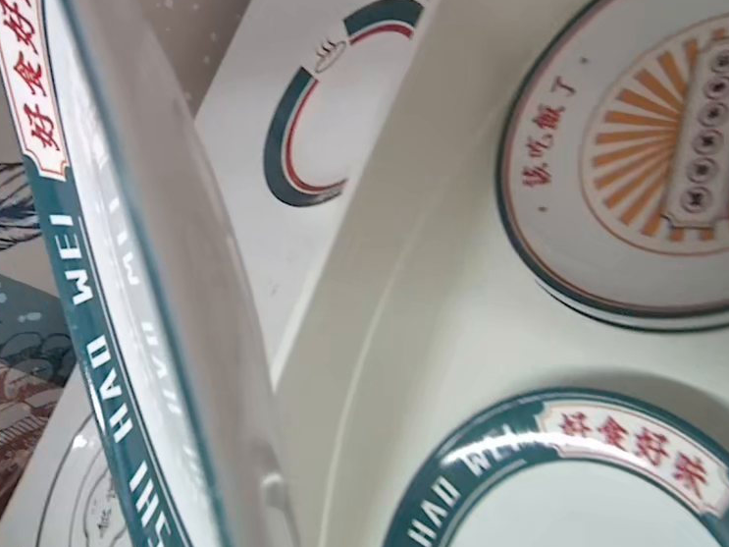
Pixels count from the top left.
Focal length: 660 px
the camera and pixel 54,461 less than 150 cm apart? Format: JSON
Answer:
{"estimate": true}
